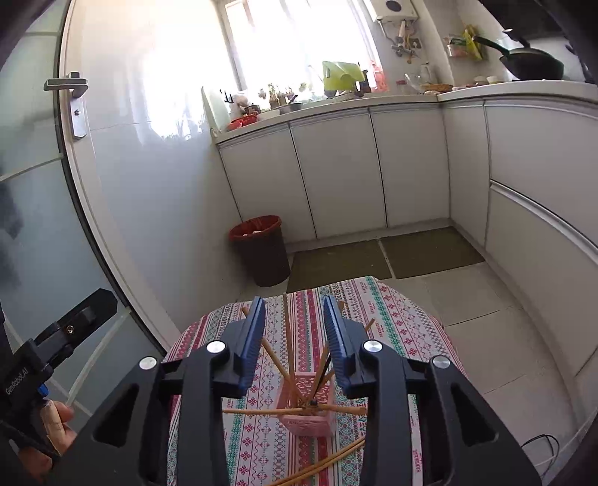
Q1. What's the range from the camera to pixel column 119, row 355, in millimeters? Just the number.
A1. 340

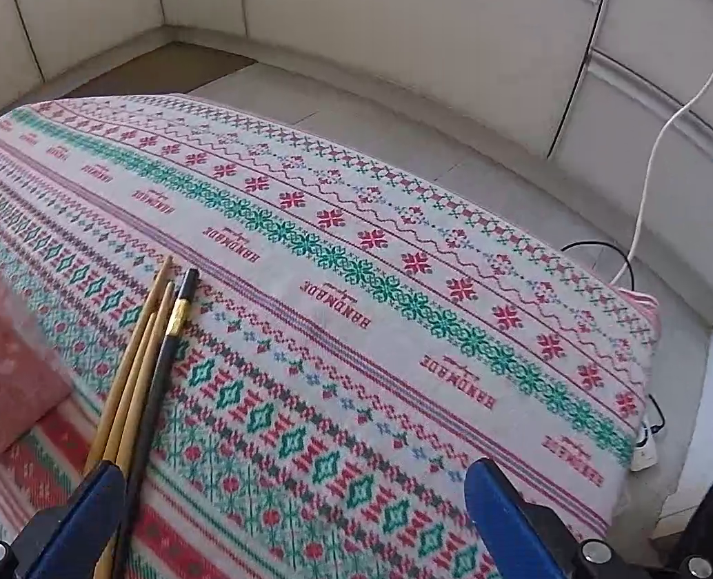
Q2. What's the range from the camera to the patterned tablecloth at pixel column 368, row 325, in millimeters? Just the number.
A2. 209

